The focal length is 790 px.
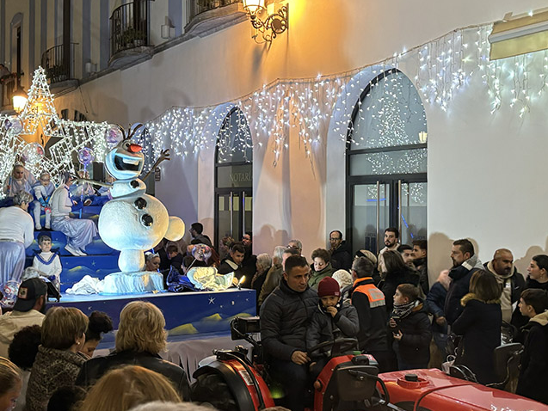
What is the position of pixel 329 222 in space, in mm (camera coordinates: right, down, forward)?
(907, 272, 12839)

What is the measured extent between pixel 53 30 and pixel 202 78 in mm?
9784

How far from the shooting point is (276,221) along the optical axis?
558 inches

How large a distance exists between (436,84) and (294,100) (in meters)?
3.32

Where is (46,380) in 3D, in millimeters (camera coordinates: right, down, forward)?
(-1268, 973, 4393)

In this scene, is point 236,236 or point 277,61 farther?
point 236,236

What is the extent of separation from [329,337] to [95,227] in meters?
6.12

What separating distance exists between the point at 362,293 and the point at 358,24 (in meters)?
5.82

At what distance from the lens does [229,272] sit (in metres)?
11.4

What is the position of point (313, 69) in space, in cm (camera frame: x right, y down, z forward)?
(65, -223, 1288)

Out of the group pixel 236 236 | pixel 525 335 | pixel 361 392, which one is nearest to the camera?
pixel 361 392

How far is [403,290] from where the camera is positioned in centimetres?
755

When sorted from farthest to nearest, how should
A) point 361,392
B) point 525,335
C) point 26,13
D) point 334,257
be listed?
point 26,13, point 334,257, point 525,335, point 361,392

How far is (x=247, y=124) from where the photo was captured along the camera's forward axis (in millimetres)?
15596

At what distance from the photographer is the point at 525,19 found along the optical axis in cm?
877

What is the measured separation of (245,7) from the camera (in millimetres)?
12742

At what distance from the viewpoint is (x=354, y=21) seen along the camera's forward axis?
39.2 ft

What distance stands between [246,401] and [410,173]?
7.02 metres

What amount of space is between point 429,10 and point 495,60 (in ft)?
5.26

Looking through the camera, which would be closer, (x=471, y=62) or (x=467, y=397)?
(x=467, y=397)

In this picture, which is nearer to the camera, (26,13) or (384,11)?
(384,11)

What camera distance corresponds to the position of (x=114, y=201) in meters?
9.65

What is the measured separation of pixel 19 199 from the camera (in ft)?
37.8
